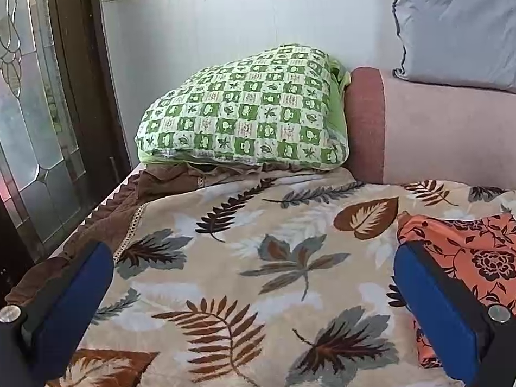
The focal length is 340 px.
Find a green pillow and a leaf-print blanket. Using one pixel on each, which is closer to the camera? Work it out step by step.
Green pillow: pixel (272, 105), depth ≈ 76.7 cm
Leaf-print blanket: pixel (248, 340), depth ≈ 40.5 cm
Depths: 40.5 < 76.7
Answer: leaf-print blanket
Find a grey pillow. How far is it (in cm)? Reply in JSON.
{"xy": [471, 24], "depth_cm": 72.6}
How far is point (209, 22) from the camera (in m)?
1.08
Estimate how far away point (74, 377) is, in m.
0.33
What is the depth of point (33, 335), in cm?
5.8
